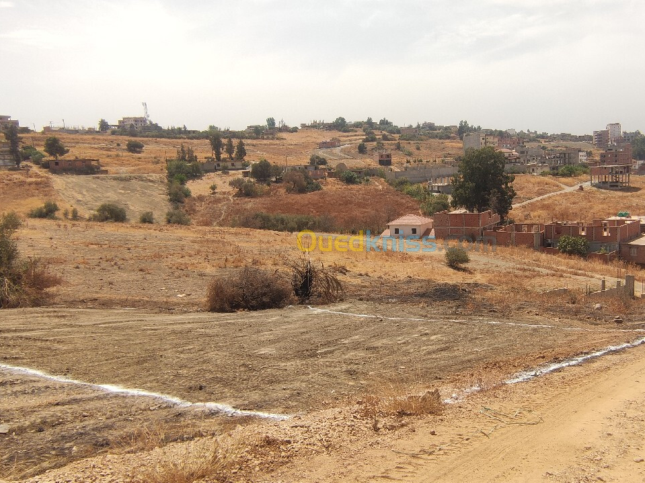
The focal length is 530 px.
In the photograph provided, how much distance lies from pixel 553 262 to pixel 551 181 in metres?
50.4

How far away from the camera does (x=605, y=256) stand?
3224 centimetres

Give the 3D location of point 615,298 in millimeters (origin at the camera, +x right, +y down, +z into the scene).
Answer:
(9390, 1838, 15973)

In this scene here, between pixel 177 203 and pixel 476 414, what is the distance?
54984 millimetres

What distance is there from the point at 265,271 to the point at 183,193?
46.2m

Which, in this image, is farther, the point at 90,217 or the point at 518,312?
the point at 90,217

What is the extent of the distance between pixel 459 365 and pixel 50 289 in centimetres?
1233

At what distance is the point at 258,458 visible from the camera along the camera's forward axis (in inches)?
215

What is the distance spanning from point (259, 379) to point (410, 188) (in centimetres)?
6092

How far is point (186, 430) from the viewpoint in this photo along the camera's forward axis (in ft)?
20.9

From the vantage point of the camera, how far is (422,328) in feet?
38.1

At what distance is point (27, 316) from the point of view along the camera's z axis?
41.0 ft

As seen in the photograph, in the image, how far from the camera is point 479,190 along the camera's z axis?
154 feet

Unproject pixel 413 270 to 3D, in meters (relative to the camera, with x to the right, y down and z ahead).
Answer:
(4.12, 1.30, 23.58)

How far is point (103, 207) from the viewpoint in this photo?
44.8 meters

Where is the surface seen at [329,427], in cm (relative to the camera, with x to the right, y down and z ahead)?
(10, 216, 622)

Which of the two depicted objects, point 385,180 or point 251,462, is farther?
point 385,180

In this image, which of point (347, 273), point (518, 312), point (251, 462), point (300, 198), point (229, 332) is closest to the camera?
point (251, 462)

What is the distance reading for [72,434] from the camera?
6326 millimetres

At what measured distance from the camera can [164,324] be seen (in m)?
12.1

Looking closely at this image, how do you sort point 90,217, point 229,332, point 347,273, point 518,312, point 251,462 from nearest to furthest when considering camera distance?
point 251,462, point 229,332, point 518,312, point 347,273, point 90,217

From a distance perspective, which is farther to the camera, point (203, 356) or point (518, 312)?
point (518, 312)

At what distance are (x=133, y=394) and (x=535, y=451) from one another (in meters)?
5.32
